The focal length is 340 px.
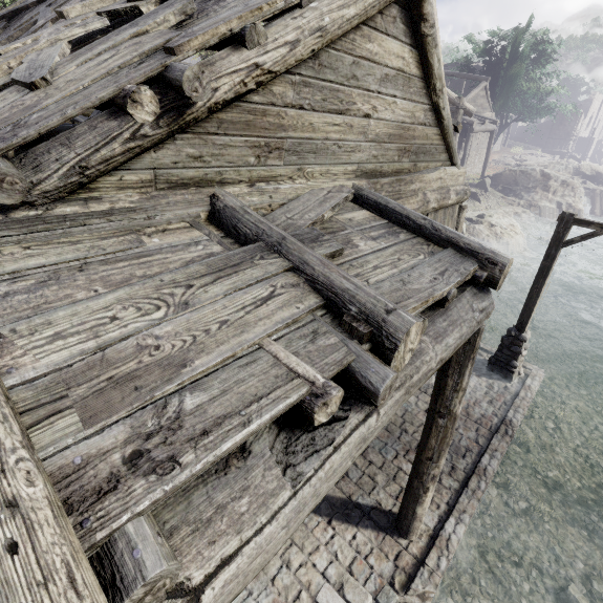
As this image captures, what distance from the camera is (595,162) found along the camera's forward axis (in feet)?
183

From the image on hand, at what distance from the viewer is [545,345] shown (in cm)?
1316

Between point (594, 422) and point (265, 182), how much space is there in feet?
40.5

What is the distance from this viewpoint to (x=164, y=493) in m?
1.37

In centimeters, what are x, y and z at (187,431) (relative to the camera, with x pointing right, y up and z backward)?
(-53, -60, -159)

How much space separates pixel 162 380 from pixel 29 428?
53cm

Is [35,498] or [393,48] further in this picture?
[393,48]

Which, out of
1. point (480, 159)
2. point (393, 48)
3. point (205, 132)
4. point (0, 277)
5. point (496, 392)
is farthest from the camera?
point (480, 159)

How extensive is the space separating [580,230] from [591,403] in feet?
73.8

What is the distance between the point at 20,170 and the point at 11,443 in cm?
188

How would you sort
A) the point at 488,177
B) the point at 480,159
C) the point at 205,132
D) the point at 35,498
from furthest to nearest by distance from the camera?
the point at 480,159 → the point at 488,177 → the point at 205,132 → the point at 35,498

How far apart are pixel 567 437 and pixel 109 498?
40.0 ft

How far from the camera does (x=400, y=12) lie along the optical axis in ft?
12.7

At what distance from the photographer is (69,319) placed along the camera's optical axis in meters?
1.91

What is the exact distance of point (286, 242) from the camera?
112 inches

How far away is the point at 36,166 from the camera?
228 centimetres

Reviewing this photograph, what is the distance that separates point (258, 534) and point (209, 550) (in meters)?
0.23

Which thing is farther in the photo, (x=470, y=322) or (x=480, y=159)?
(x=480, y=159)

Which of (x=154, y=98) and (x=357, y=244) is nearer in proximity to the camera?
(x=154, y=98)

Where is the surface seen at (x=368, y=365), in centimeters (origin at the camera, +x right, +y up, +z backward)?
(44, -41, -217)

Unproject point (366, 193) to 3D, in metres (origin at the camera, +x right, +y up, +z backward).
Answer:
(0.92, 1.52, -4.63)

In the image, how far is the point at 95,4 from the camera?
464 cm

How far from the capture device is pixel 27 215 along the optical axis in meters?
2.33
